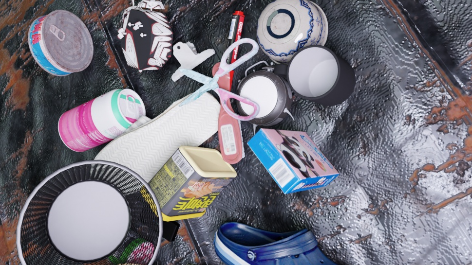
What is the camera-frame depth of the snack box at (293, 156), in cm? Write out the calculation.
Opposite edges: (263, 128), (312, 188)
Actual size across the view ≈ 11.1 cm
Apparent size = √((312 - 263)² + (188 - 128)²) = 77 px
Focal length ≈ 450 px
Depth = focal length × actual size / apparent size = 450 × 11.1 / 77 = 64.9 cm
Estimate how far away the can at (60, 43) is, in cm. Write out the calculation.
Opposite edges: (60, 9), (60, 76)
Actual size across the view ≈ 13.7 cm
Apparent size = 76 - 9 = 67 px
Depth = focal length × actual size / apparent size = 450 × 13.7 / 67 = 92.0 cm
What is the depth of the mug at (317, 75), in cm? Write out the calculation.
Opposite edges: (296, 52), (345, 100)
Actual size across the view ≈ 10.3 cm
Apparent size = √((345 - 296)² + (100 - 52)²) = 69 px
Depth = focal length × actual size / apparent size = 450 × 10.3 / 69 = 67.2 cm
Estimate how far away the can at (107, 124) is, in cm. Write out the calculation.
Opposite edges: (61, 138), (142, 101)
Actual size across the view ≈ 17.6 cm
Apparent size = √((142 - 61)² + (138 - 101)²) = 89 px
Depth = focal length × actual size / apparent size = 450 × 17.6 / 89 = 89.0 cm
